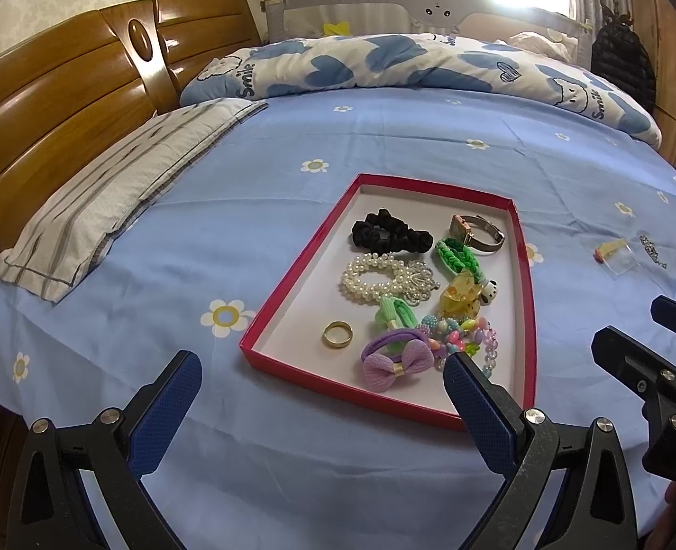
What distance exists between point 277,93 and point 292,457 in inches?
37.33

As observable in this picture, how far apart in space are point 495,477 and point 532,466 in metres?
0.138

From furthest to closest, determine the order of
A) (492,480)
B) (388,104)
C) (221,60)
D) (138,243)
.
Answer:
(221,60) → (388,104) → (138,243) → (492,480)

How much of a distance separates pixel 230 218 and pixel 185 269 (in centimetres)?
10.3

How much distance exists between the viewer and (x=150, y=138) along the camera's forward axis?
1.808 feet

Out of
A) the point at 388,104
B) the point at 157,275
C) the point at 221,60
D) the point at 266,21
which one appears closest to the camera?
the point at 157,275

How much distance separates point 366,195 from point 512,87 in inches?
30.39

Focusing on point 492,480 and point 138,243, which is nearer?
point 492,480

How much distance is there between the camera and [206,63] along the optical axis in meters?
0.942

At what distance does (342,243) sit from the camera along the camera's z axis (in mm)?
318

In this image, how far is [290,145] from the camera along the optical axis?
1.721ft

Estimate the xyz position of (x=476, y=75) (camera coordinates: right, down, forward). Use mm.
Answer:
(443, -616, 684)

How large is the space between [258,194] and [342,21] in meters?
1.522

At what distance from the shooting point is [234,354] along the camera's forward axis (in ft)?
0.727

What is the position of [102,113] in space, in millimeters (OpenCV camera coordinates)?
(-714, -496, 570)

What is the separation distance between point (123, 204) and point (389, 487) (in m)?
0.534

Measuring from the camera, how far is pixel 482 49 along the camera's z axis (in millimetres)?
729

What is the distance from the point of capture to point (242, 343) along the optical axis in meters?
0.203

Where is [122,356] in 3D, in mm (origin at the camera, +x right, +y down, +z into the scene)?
(-210, 81, 222)

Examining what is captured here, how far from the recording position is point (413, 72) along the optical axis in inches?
28.85

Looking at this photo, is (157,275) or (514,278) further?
(157,275)

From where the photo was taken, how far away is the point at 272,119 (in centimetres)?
64.9

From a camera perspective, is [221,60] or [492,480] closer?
[492,480]
